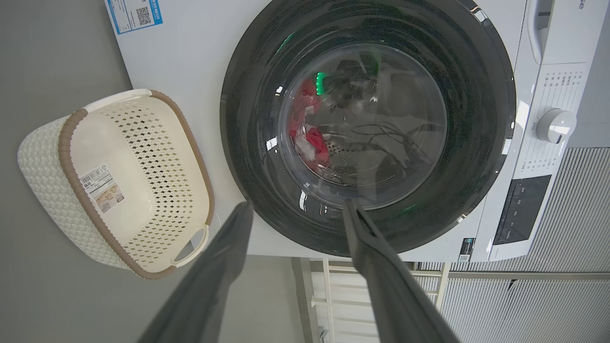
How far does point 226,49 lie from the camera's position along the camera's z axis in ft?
1.24

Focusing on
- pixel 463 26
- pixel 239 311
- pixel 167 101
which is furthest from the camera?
pixel 239 311

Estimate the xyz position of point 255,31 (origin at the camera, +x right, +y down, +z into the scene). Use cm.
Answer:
(-6.8, -19.9, 33.3)

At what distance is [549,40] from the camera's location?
0.29 metres

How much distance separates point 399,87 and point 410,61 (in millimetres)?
52

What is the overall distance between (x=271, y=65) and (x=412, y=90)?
23.5 cm

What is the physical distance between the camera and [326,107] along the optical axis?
481 mm

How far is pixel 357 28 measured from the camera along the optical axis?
33.3 centimetres

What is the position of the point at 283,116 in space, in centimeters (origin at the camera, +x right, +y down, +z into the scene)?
(-3.4, -9.5, 42.5)

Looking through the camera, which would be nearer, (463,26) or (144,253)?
(463,26)

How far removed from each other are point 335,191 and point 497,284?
1130 millimetres

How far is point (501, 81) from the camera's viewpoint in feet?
0.98

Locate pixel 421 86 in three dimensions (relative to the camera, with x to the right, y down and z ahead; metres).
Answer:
(0.193, -0.131, 0.367)

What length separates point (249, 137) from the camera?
0.40 meters

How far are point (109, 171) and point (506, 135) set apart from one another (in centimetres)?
65.8

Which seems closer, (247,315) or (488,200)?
(488,200)

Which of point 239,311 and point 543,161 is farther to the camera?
point 239,311

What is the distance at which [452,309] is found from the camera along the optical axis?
1156 mm

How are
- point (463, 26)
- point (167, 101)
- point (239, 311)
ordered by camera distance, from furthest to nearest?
point (239, 311) > point (167, 101) > point (463, 26)

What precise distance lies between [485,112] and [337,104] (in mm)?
247

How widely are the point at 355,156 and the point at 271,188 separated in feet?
0.61

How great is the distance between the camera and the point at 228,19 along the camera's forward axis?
14.07 inches

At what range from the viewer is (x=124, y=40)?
405 millimetres
